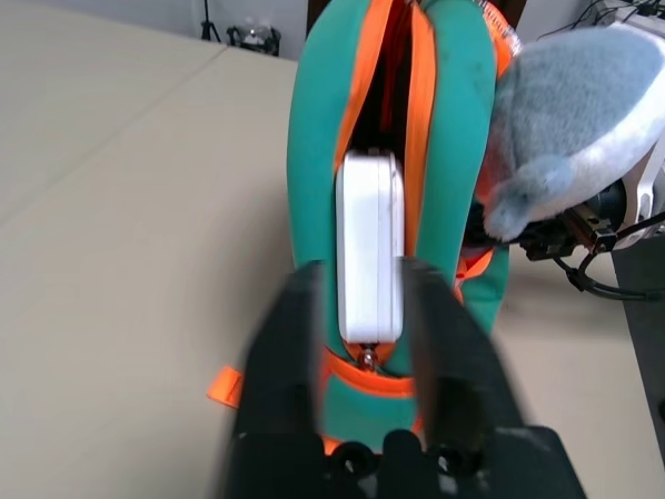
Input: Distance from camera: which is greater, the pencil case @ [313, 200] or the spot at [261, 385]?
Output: The pencil case @ [313, 200] is farther.
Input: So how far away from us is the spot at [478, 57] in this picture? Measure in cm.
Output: Roughly 18.2 cm.
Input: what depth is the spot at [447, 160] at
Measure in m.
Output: It's roughly 0.178 m from the lens.
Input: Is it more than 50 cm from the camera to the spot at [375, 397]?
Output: no
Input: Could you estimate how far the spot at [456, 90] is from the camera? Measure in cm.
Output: Looks like 17.7 cm.
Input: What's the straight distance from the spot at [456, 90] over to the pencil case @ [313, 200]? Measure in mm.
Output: About 75 mm.
